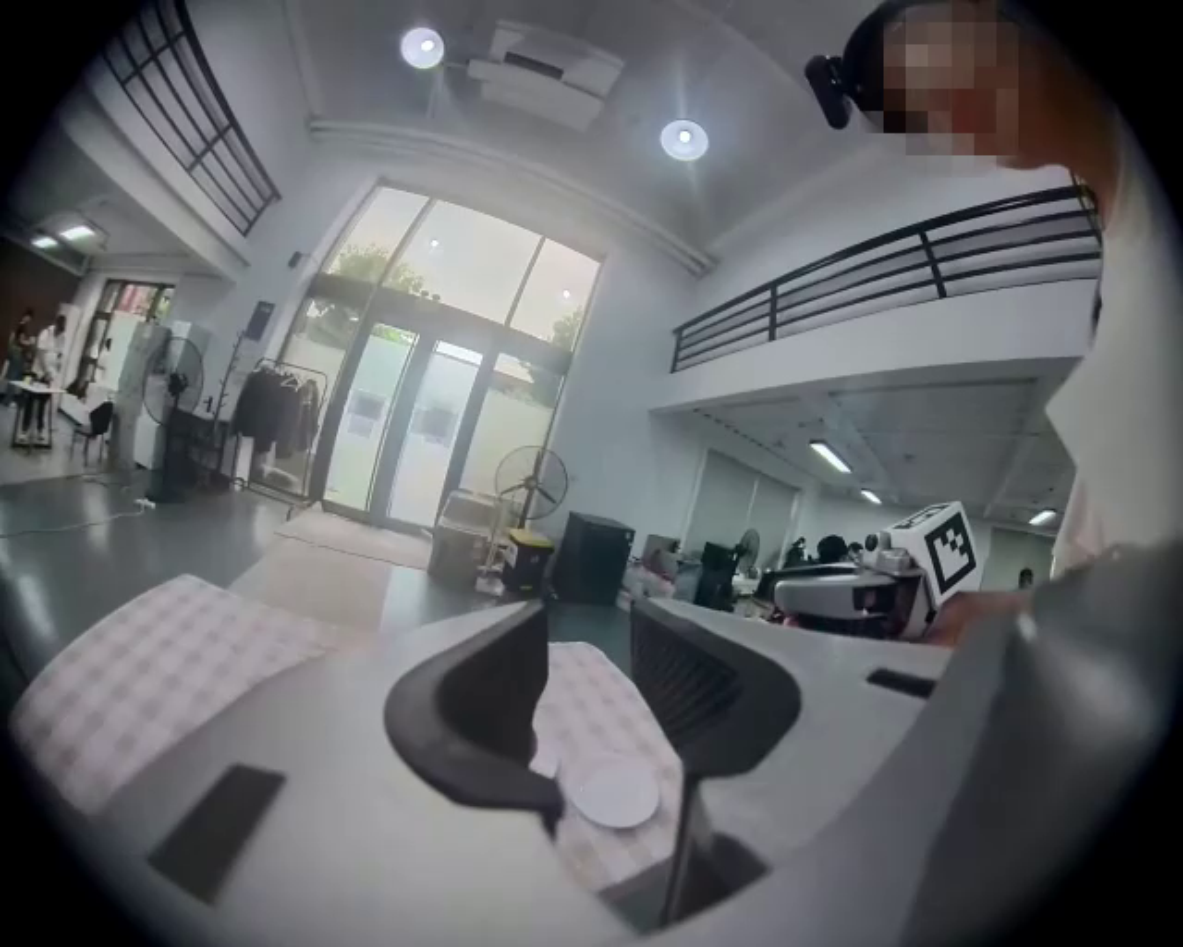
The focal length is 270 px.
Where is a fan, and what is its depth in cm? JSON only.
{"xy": [531, 474], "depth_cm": 293.0}
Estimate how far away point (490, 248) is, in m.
3.01
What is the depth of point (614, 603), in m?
2.83
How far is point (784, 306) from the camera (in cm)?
215.7
